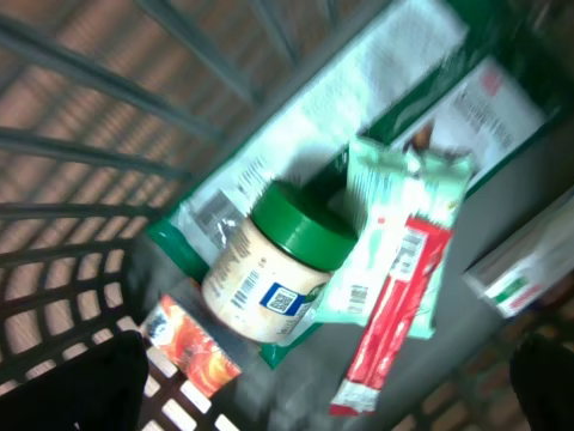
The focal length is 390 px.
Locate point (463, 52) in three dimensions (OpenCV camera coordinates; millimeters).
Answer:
(122, -113, 256)

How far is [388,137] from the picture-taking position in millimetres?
267

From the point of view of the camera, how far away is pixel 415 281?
25.8 centimetres

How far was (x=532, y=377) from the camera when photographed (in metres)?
0.081

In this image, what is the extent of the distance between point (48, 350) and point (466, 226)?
0.913 feet

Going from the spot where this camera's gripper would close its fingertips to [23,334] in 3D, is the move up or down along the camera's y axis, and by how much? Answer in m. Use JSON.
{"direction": "down", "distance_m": 0.032}

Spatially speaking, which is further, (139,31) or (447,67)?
(447,67)

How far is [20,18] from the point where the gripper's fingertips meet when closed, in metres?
0.129

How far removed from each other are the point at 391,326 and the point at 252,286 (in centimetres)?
10.6

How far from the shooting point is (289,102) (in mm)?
281

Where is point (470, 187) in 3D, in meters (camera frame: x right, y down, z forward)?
(0.131, -0.020, 0.265)

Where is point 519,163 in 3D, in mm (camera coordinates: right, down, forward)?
(165, -37, 260)

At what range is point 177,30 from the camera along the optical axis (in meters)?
0.169

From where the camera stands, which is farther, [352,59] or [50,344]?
[352,59]

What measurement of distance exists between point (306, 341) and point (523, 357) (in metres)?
0.223

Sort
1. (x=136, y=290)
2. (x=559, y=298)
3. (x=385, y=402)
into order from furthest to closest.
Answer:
(x=136, y=290)
(x=385, y=402)
(x=559, y=298)

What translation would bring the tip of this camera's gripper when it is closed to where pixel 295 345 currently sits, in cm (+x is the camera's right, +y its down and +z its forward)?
(-0.1, 6.5, 20.2)

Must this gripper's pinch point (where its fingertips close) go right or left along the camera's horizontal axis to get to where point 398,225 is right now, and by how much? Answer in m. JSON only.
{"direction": "right", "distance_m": 0.067}

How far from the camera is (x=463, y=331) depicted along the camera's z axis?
27.4cm

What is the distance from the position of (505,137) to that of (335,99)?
4.79 inches

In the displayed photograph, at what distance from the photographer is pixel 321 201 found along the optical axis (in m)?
0.274

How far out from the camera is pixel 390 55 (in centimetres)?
26.6

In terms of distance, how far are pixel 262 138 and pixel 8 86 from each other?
0.549 ft

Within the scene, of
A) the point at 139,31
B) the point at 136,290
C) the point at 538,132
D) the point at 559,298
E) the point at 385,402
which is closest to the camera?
the point at 139,31

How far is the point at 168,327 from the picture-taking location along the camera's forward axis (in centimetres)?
27.5

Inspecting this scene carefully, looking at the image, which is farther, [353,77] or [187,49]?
[353,77]

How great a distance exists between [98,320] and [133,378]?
0.207 meters
